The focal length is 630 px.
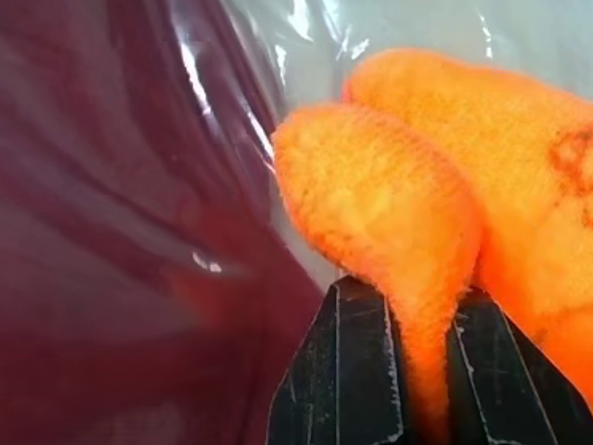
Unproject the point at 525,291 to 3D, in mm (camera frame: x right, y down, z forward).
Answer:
(36, 11, 95)

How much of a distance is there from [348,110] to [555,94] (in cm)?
3.8

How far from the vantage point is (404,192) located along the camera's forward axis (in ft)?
0.301

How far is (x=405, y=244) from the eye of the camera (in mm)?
89

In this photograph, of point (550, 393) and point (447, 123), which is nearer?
point (550, 393)

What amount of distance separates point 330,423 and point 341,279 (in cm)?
3.4

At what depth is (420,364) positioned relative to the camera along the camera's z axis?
0.082 metres

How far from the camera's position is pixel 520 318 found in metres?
0.094

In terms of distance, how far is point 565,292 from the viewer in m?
0.092

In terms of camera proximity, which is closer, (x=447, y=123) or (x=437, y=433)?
(x=437, y=433)

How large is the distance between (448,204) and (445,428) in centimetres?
3.3

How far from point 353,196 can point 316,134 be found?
0.046ft

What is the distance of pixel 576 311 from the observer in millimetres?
90

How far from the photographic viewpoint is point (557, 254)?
0.094 meters

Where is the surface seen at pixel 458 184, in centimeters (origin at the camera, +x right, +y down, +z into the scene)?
(2.5, -0.6, 9.7)

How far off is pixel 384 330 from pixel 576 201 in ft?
0.129

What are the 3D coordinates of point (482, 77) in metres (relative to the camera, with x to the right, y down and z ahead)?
(0.035, -0.027, 0.117)

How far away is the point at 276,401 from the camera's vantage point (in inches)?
2.72

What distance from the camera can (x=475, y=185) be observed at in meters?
0.101
